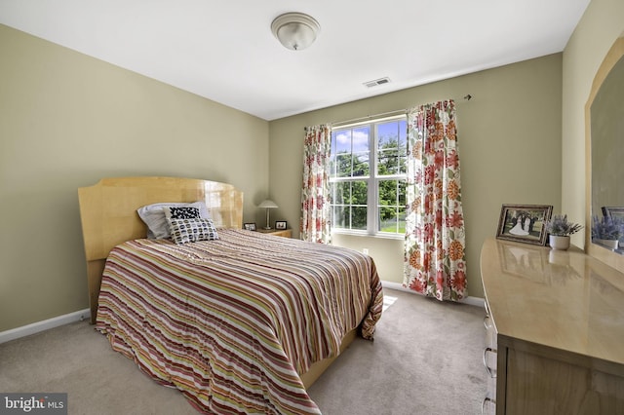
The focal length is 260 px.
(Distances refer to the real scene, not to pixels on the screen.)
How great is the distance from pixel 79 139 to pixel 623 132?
3953 mm

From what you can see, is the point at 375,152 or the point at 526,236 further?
the point at 375,152

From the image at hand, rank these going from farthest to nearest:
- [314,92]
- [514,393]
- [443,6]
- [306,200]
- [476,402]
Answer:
1. [306,200]
2. [314,92]
3. [443,6]
4. [476,402]
5. [514,393]

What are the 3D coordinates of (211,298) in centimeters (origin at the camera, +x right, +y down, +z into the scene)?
(-57, 51, 147)

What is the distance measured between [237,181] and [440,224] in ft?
9.65

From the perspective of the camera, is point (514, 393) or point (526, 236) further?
point (526, 236)

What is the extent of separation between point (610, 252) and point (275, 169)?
13.2 ft

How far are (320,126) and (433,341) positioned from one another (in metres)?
3.08

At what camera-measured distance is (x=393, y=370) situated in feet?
5.90

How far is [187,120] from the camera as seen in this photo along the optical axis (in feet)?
11.2

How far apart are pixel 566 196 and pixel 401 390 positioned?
221 centimetres

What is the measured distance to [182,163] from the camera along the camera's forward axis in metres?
3.39

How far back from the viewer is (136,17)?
2.03 m

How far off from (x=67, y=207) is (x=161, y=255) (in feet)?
4.37

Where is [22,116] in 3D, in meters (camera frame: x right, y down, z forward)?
(-2.50, -0.79, 2.25)

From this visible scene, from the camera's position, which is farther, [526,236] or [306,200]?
[306,200]

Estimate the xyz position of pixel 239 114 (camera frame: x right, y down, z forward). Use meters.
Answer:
(-1.15, -1.47, 4.11)

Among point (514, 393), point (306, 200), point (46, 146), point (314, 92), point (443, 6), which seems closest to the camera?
point (514, 393)

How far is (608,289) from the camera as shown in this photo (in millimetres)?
939

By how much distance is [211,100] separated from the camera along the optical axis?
146 inches

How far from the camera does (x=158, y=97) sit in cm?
313

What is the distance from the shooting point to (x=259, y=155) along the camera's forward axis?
14.7 ft

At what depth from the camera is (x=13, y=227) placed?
7.26 feet
